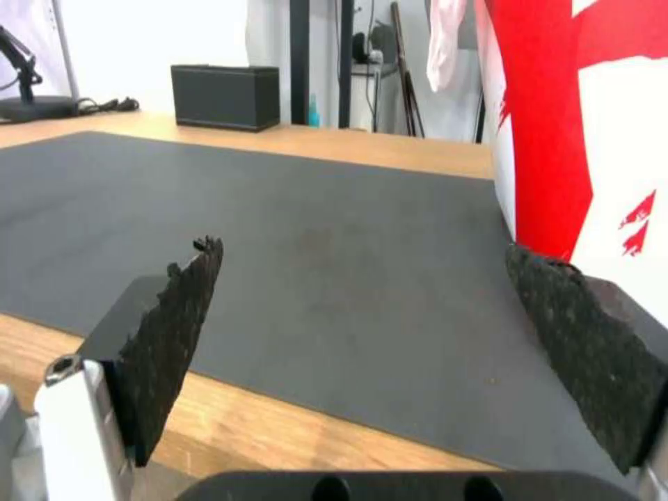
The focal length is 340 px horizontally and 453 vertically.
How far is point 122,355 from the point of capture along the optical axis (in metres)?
0.079

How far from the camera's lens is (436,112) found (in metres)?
2.902

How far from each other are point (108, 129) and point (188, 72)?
19.5 centimetres

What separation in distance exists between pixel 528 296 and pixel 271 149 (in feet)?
1.854

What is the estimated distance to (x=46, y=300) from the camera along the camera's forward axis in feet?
0.895

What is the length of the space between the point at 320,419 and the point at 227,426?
0.054 meters

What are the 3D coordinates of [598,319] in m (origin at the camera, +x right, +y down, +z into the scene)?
(0.070, 0.013, 0.090)

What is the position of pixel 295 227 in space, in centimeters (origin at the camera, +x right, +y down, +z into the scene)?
(-4.5, -2.3, 38.5)

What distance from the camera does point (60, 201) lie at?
1.366ft

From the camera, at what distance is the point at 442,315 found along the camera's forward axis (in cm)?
27.3

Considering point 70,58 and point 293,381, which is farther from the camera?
point 70,58

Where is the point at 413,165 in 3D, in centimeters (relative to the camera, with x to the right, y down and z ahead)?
(13.7, -11.6, 59.1)

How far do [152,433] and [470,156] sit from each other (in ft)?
2.186

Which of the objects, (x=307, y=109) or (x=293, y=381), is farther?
(x=307, y=109)

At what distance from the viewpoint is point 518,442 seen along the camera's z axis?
0.616ft

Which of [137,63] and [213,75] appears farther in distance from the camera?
[137,63]

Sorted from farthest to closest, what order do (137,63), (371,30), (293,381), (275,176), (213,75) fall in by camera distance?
(371,30) > (137,63) > (213,75) > (275,176) > (293,381)

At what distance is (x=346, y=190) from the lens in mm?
481

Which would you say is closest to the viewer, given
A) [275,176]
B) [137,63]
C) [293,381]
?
[293,381]

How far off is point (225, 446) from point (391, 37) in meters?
2.499

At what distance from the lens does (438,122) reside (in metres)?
2.925

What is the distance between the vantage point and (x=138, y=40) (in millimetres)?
868

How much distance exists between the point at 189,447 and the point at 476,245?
306 mm
